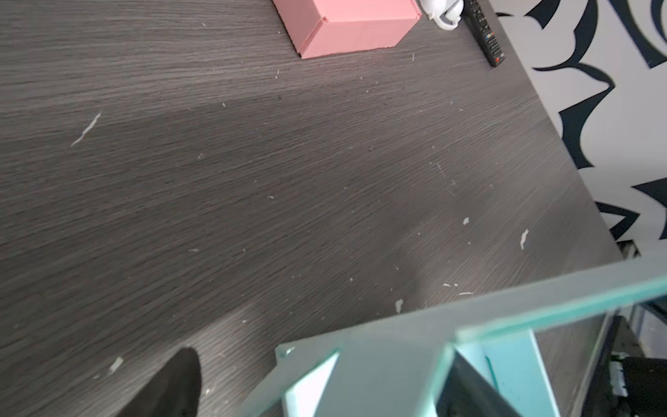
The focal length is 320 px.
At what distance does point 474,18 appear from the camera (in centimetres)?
50.2

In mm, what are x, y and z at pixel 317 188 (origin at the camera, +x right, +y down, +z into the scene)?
(-13, -15, 248)

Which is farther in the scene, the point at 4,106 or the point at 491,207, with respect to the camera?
the point at 491,207

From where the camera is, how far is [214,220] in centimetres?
19.4

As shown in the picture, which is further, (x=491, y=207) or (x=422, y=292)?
(x=491, y=207)

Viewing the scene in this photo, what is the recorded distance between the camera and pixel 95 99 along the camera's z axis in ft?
0.560

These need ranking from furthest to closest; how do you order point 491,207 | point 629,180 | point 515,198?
point 629,180
point 515,198
point 491,207

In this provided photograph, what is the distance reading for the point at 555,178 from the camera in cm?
53.3

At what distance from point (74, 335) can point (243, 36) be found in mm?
217

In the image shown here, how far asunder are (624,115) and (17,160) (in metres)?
0.802

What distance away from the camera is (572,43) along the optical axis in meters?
0.598

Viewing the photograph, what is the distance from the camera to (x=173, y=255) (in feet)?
0.576

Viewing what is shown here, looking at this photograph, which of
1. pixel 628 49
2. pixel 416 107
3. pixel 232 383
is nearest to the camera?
pixel 232 383

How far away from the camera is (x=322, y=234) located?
239 millimetres

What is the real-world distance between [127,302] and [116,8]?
175 millimetres

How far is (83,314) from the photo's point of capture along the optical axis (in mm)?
146

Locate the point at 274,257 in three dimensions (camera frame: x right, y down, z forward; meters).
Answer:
(-0.040, 0.030, 0.211)

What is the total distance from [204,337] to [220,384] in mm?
25

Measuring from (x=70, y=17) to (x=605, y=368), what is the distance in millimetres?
604

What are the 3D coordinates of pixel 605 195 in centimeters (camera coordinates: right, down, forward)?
(50.6, -2.6, 63.8)

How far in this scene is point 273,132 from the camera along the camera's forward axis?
0.237 m

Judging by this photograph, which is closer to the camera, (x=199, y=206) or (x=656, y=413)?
(x=199, y=206)

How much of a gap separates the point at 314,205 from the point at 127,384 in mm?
149
